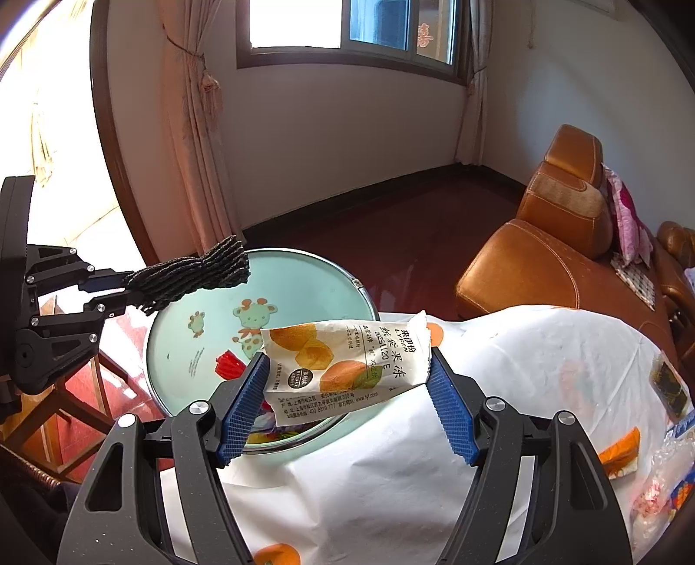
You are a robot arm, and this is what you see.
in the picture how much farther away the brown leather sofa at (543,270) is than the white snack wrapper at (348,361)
21.0 in

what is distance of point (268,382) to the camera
4.0 in

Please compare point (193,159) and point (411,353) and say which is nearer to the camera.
Point (411,353)

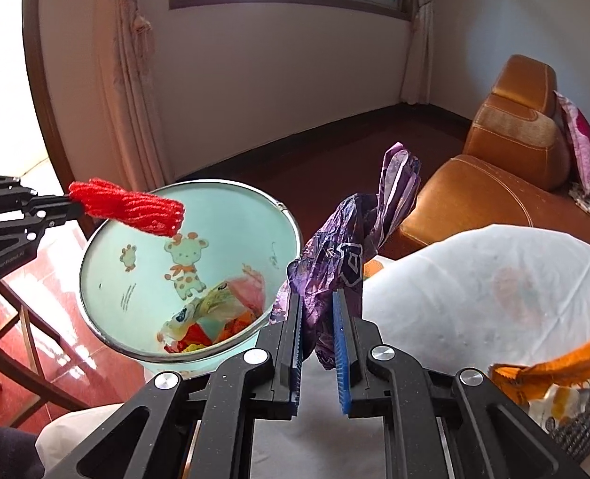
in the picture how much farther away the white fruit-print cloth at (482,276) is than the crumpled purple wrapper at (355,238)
2.6 in

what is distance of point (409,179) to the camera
5.9 in

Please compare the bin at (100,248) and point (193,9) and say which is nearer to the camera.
The bin at (100,248)

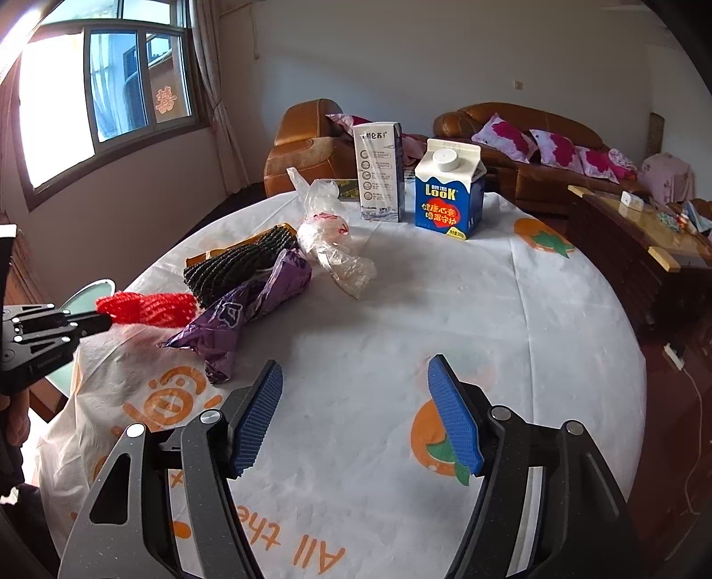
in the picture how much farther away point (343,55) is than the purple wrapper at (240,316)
64.5 in

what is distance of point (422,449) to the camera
5.1 in

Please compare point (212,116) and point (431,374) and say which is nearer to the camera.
Point (431,374)

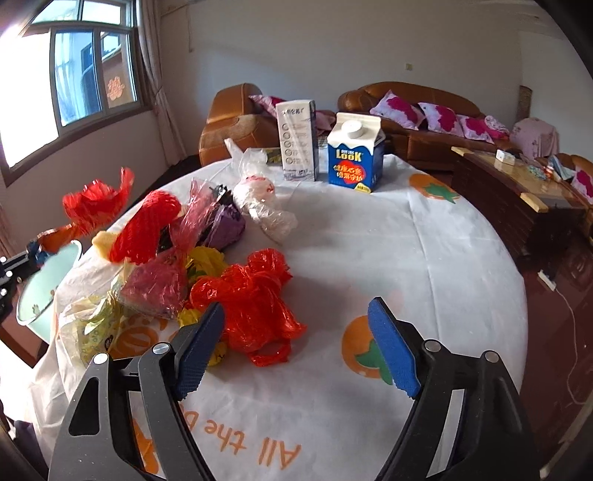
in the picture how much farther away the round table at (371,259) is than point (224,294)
3.2 in

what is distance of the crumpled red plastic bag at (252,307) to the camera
5.4 in

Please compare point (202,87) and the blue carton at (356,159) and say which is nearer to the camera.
The blue carton at (356,159)

